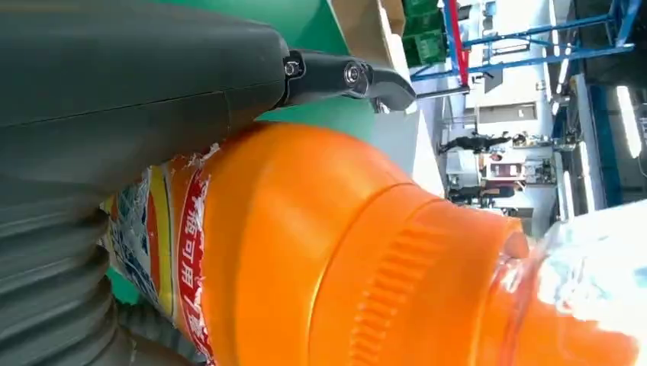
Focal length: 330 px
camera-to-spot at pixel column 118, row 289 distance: 0.33 m.
